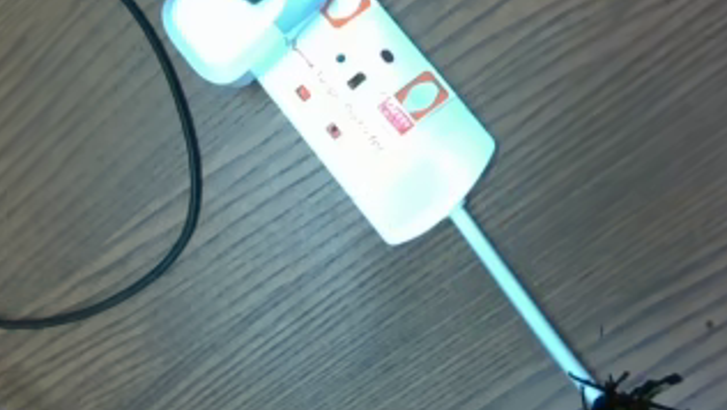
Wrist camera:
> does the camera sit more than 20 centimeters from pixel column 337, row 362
yes
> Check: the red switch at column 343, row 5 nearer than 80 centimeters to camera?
yes
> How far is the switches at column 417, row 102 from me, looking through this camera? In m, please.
0.337 meters
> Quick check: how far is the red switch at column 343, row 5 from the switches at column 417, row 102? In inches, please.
2.2 inches
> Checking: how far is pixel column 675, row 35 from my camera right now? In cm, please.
35.2 centimeters
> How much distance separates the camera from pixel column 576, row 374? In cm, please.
36.3 centimeters
